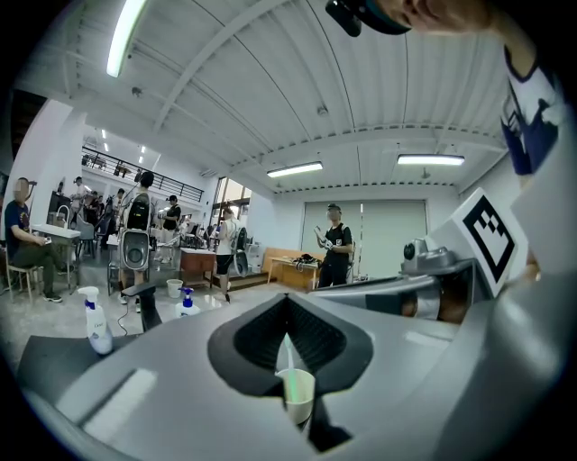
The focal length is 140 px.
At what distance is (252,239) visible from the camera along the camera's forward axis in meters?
4.67

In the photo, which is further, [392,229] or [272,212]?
[272,212]

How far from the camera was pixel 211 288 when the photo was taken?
2.50 m

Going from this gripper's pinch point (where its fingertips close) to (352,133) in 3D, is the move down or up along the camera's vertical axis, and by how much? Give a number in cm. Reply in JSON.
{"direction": "up", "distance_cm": 153.7}

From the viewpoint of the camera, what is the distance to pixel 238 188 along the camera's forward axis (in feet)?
19.01

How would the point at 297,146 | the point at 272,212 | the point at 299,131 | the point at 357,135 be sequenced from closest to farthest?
the point at 357,135 < the point at 299,131 < the point at 297,146 < the point at 272,212

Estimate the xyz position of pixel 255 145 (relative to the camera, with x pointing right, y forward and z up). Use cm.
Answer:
(-61.8, 233.9, 161.3)

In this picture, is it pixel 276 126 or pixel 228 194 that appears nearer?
pixel 276 126

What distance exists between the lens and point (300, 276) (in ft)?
11.80

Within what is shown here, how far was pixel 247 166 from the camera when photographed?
280.3 cm

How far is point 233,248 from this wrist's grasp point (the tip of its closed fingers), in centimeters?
223.1

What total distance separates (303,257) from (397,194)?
2.97 m

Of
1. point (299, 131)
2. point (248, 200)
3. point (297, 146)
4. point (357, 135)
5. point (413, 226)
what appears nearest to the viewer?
point (357, 135)

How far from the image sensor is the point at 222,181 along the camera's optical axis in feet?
19.23

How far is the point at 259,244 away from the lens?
4.31 metres

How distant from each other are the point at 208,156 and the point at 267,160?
139.5 centimetres

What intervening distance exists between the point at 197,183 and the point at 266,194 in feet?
13.04

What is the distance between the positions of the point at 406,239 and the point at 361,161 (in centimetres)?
237.5

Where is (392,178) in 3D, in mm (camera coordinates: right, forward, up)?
(2545, 2715, 1226)

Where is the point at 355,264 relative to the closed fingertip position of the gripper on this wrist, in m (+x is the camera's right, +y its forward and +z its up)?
(1.862, 3.348, -0.922)

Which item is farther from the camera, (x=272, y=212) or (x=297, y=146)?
(x=272, y=212)

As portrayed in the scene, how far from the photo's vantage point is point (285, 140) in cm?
215.9

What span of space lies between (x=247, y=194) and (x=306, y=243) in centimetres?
318.5

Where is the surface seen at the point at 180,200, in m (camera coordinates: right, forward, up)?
(-4.897, 5.227, 1.318)

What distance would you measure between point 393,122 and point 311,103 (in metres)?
1.21

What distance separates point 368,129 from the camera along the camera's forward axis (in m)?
1.62

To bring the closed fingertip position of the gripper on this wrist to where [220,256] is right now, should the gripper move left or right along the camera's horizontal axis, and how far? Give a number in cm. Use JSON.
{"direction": "left", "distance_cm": 112.4}
